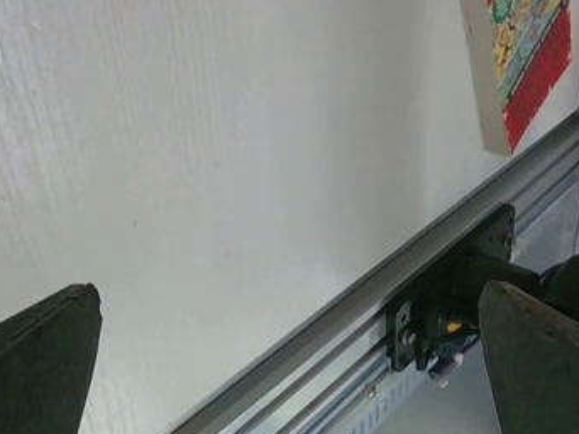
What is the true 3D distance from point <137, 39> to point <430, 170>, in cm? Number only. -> 28.6
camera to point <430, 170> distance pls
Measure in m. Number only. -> 0.499
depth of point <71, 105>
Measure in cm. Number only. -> 25.9
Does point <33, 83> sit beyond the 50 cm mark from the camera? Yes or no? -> no
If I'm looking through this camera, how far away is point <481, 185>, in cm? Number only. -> 58.6
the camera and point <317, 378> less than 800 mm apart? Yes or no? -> yes
